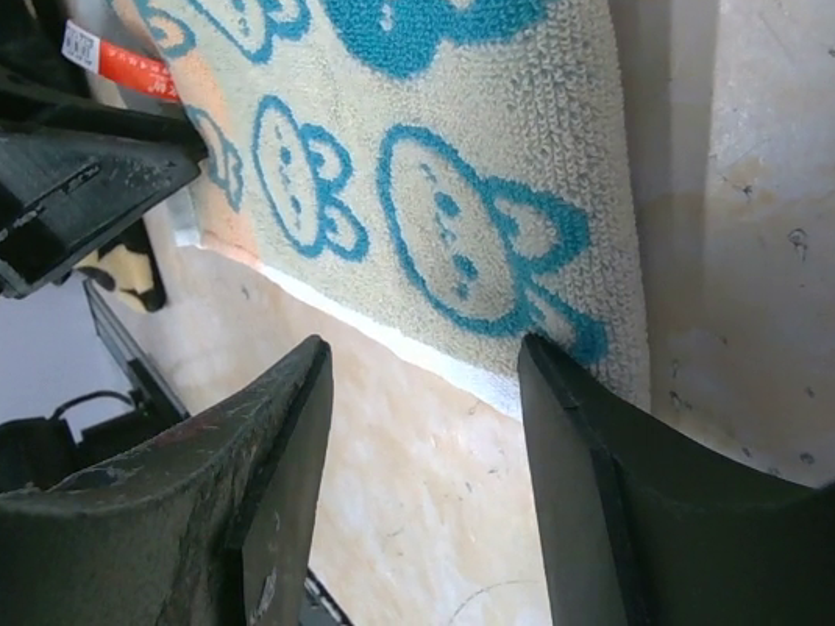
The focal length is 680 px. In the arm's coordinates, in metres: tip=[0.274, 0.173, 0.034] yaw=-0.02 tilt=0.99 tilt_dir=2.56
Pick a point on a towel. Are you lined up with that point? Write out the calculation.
Towel: at (367, 13)
Going straight down, the gripper lands at: (479, 329)
Gap right in the image: about -0.022 m
Gap up in the image: about 0.069 m
Image right, in the arm's axes = (cos(yaw), sin(yaw)) = (cos(-0.02), sin(-0.02)) = (1.000, -0.020)
Image up, in the arm's axes = (-sin(yaw), cos(yaw)) = (0.020, 1.000)
Move = gap right * image right + gap up * image up = -0.022 * (1.000, -0.020) + 0.069 * (0.020, 1.000) = (-0.021, 0.069) m
Goal = tip + move = (0.274, 0.173) + (-0.021, 0.069) = (0.253, 0.242) m
Distance to move = sqrt((-0.021)^2 + 0.069^2) = 0.072 m
Lined up (within 0.02 m)? 0.072 >= 0.02, so no
